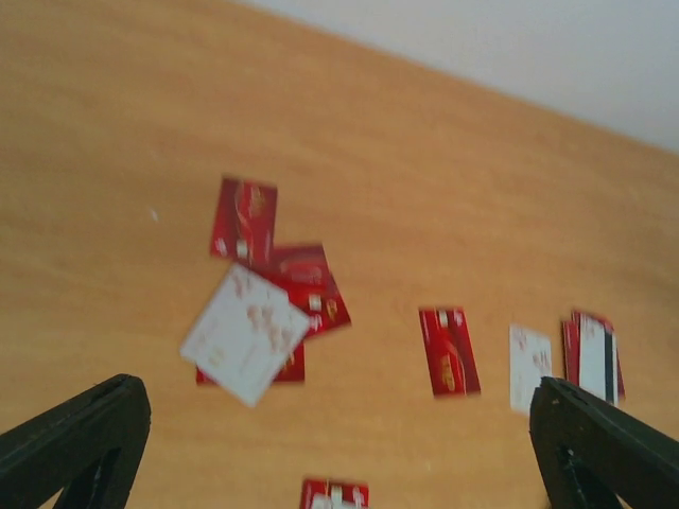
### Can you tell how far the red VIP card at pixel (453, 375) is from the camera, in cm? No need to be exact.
39

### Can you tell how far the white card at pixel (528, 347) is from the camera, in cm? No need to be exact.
44

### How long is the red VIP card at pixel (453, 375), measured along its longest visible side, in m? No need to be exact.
0.08

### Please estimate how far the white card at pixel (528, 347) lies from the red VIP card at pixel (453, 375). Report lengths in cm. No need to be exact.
10

